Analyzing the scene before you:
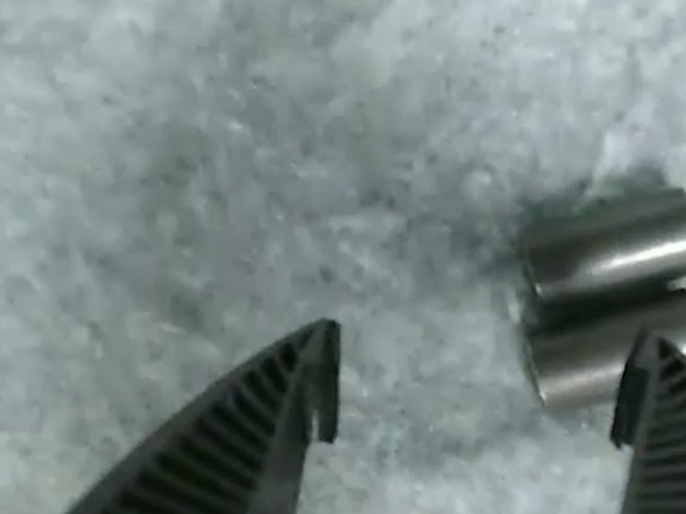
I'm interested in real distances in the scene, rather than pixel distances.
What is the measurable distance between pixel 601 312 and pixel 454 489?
49 mm

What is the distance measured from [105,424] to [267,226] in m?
0.061

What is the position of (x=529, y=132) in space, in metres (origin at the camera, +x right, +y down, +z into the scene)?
(0.042, -0.028, 0.165)

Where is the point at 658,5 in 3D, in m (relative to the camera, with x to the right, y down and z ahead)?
(0.070, -0.055, 0.159)

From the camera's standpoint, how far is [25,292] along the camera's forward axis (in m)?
0.197

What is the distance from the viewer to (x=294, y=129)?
18.1 centimetres

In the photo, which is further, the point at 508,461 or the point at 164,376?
the point at 164,376

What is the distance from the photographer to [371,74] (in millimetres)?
176

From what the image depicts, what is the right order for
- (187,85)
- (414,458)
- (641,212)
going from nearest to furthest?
(641,212) < (414,458) < (187,85)

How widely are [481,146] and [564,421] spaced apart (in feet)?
0.205

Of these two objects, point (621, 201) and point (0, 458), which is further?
point (0, 458)

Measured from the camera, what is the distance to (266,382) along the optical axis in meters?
0.109

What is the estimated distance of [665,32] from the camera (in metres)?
0.158

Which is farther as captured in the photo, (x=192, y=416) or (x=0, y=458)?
(x=0, y=458)

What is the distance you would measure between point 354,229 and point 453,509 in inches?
2.55

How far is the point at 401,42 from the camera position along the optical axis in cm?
17.5

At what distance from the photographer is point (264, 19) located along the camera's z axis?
18.5cm

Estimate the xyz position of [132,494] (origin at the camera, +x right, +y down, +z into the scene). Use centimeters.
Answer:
(-2.2, 2.5, 8.5)

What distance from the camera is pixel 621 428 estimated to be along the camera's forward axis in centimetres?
12.2

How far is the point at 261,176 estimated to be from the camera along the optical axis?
0.182 m

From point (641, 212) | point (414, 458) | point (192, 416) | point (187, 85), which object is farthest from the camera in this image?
point (187, 85)

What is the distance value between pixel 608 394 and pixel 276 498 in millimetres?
77

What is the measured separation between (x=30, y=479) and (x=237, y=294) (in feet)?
0.223
